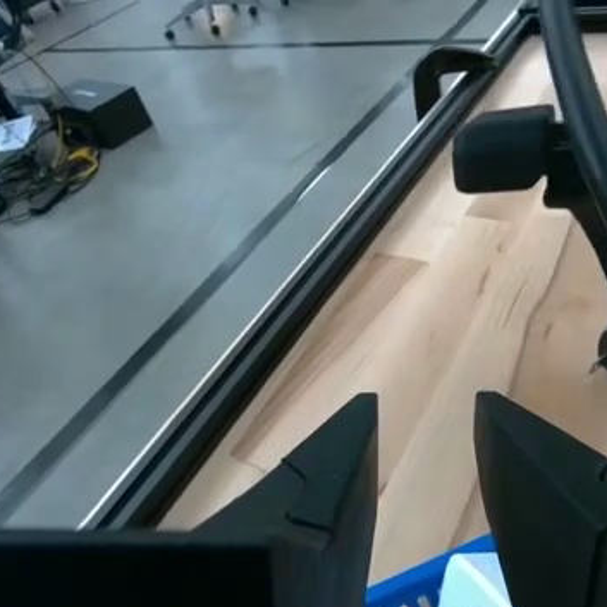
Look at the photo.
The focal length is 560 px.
horizontal and vertical TCP correction for the blue tray located at (406, 590) = 2 mm left / 82 mm down.
remaining TCP advance to the blue tray located at (406, 590) = 34 mm.
distance from fingertips to the black frame rail located at (152, 484) = 202 mm.
